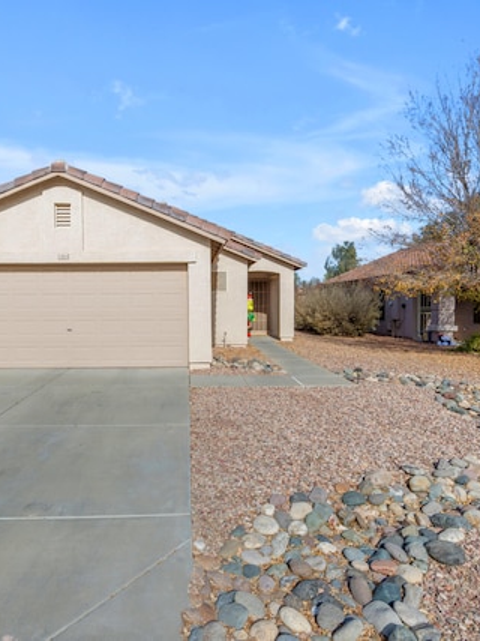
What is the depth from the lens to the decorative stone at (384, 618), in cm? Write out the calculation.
Edge pixels: (365, 605), (385, 632)
Physical size across the line of sight ≈ 19.2 cm
Apparent size = √((385 − 365)² + (632 − 605)²) = 34 px
Focal length ≈ 490 px
Distance from the camera = focal length × physical size / apparent size = 490 × 19.2 / 34 = 276.7 cm
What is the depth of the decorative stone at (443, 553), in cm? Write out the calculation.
Edge pixels: (425, 547), (466, 559)
Physical size across the line of sight ≈ 29.6 cm
Apparent size = √((466 − 425)² + (559 − 547)²) = 43 px
Distance from the camera = focal length × physical size / apparent size = 490 × 29.6 / 43 = 337.3 cm
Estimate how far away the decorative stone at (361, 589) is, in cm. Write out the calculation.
Edge pixels: (360, 574), (360, 604)
Physical size across the line of sight ≈ 18.8 cm
Apparent size = 604 − 574 = 30 px
Distance from the camera = focal length × physical size / apparent size = 490 × 18.8 / 30 = 307.1 cm
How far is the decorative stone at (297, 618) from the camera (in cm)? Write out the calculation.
Edge pixels: (280, 607), (310, 634)
Physical size across the line of sight ≈ 23.0 cm
Apparent size = √((310 − 280)² + (634 − 607)²) = 40 px
Distance from the camera = focal length × physical size / apparent size = 490 × 23.0 / 40 = 281.8 cm
